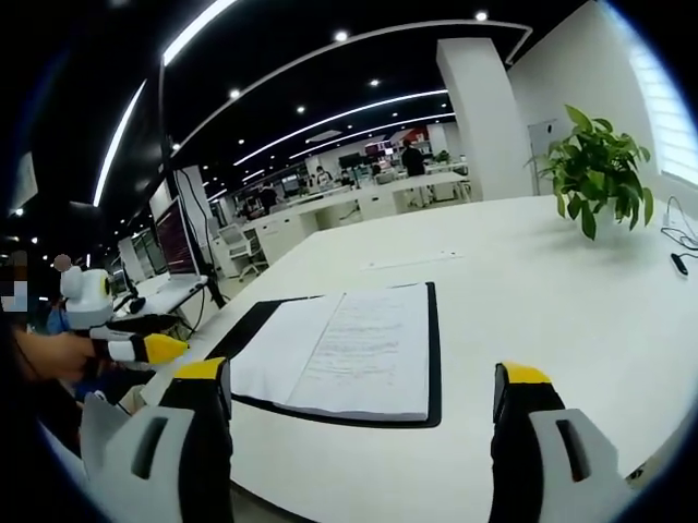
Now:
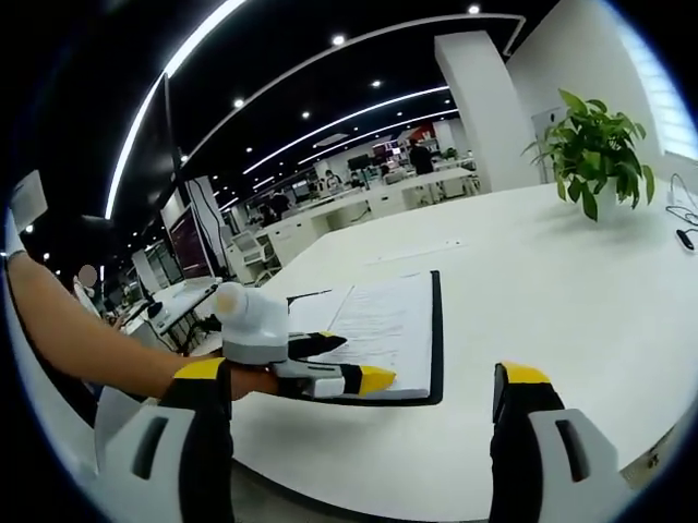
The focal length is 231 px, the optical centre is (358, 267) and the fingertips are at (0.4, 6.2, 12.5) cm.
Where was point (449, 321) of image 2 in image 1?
[445, 338]
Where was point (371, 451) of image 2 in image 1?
[366, 471]
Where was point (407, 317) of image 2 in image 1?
[402, 332]
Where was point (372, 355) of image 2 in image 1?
[368, 373]
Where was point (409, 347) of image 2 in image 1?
[406, 365]
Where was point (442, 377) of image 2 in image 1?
[440, 399]
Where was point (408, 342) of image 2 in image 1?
[405, 360]
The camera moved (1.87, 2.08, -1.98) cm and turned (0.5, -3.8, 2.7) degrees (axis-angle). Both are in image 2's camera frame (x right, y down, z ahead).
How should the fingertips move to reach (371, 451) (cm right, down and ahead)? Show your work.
Same point in image 1: (366, 471)
Lens distortion: too large to triangulate
Estimated depth ≈ 18.1 cm
Right of the camera ≈ 1.3 cm
Down from the camera ≈ 19.0 cm
From the fingertips = (right, down, depth) - fingertips = (1.3, 19.0, 18.1) - (0.4, 6.2, 12.5) = (0.9, 12.8, 5.6) cm
Between the fingers? no
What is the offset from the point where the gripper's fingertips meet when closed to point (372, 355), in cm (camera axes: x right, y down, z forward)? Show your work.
Same point in image 1: (368, 373)
Lens distortion: too large to triangulate
Estimated depth ≈ 30.7 cm
Right of the camera ≈ 2.0 cm
Down from the camera ≈ 12.5 cm
From the fingertips = (right, down, depth) - fingertips = (2.0, 12.5, 30.7) - (0.4, 6.2, 12.5) = (1.6, 6.3, 18.2) cm
Between the fingers? no
